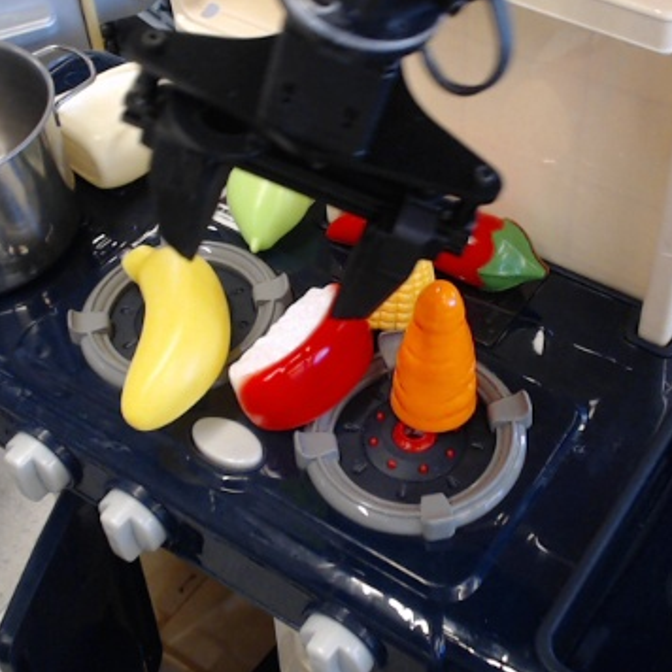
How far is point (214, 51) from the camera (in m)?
0.30
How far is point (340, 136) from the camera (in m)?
0.28
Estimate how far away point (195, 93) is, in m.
0.29
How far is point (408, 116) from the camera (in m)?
0.30
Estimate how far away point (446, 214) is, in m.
0.31
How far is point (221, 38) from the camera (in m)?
0.30
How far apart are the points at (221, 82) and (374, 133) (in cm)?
4.1
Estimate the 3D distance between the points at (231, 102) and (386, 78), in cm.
4.5
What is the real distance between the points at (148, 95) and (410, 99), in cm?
6.9
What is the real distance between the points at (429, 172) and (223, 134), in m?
0.06
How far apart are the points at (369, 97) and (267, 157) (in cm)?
4.6
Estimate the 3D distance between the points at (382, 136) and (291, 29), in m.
0.04
